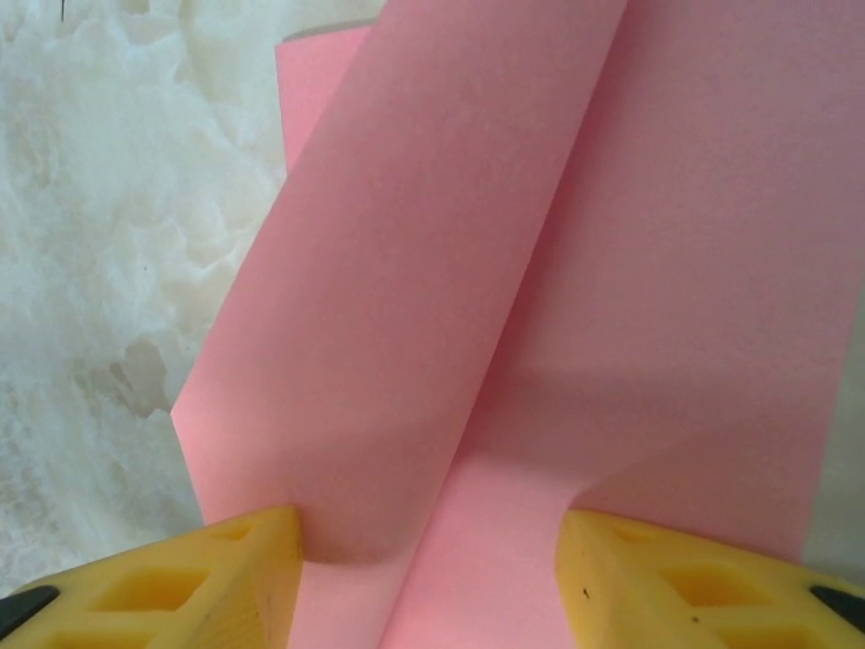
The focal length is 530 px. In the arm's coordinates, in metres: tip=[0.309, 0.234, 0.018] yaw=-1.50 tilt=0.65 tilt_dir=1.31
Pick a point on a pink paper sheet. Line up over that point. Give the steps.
Pink paper sheet: at (329, 395)
Going straight down, the gripper lands at: (459, 510)
Gap right in the image ≈ -0.015 m
Gap up in the image ≈ 0.024 m
Image right, in the arm's axes = (cos(yaw), sin(yaw)) = (cos(-1.50), sin(-1.50)) = (0.071, -0.997)
Image up, in the arm's axes = (-sin(yaw), cos(yaw)) = (0.997, 0.071)
Move = gap right × image right + gap up × image up = -0.015 × (0.071, -0.997) + 0.024 × (0.997, 0.071) = (0.023, 0.017) m
New position = tip + move = (0.309, 0.234) + (0.023, 0.017) = (0.332, 0.251) m
Length of the move = √(0.023² + 0.017²) = 0.029 m
Lined up to begin with (within 0.02 m)? 0.029 ≥ 0.02, so no
